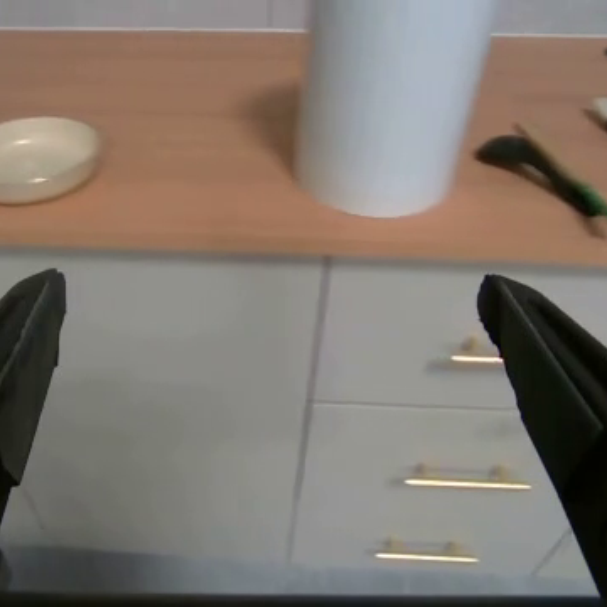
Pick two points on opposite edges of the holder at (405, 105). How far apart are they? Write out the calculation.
Actual size ~ 13.1 cm
Edges: (300, 95), (470, 112)
Size in the image = sqrt((470 - 300)**2 + (112 - 95)**2) = 171 px
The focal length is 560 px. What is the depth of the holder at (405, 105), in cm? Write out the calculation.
Depth = focal length * actual size / size in the image = 560 * 13.1 / 171 = 42.9 cm
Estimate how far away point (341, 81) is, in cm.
40.9
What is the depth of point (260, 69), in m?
0.695
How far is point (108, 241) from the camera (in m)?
0.447
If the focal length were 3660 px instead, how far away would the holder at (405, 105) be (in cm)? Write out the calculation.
Depth = focal length * actual size / size in the image = 3660 * 13.1 / 171 = 280.4 cm
